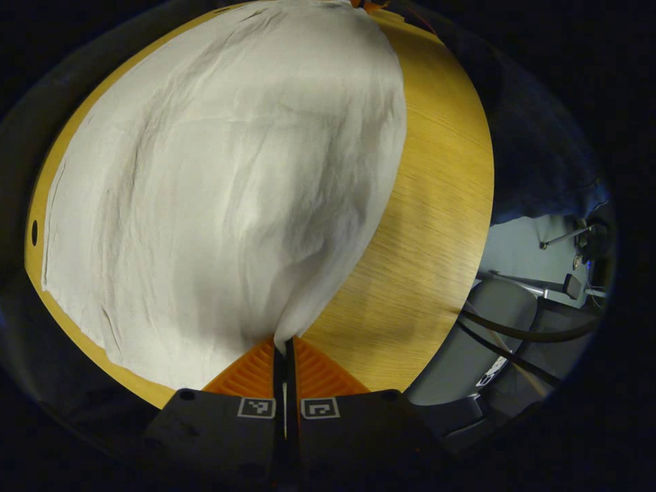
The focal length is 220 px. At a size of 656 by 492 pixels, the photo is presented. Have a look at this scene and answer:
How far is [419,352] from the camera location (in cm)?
14.9

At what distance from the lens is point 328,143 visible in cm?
12.9

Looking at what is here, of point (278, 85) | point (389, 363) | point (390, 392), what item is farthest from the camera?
point (389, 363)

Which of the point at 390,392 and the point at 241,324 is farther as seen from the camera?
the point at 241,324

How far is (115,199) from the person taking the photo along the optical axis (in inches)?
4.62

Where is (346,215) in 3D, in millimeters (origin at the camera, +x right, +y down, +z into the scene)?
(12, -21, 134)

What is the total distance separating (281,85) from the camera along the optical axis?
120mm

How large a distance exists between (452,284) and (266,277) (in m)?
0.136

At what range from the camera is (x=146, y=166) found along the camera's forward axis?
0.120m

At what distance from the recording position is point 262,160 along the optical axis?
0.417 feet

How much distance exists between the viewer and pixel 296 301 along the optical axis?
0.135m

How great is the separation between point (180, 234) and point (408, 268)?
161mm

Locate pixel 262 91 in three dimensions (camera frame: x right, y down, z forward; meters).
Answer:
(-0.041, -0.132, 0.119)

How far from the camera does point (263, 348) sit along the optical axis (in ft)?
0.380

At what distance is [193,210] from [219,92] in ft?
0.374

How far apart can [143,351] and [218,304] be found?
0.121 metres

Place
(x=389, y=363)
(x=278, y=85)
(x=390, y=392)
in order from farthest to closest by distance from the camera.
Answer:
(x=389, y=363)
(x=278, y=85)
(x=390, y=392)

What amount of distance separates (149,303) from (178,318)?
0.031m

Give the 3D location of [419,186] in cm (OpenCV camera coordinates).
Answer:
(6.4, -4.5, 13.6)

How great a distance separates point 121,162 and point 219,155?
107 millimetres

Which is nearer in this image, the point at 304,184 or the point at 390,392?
the point at 390,392

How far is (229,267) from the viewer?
133 millimetres
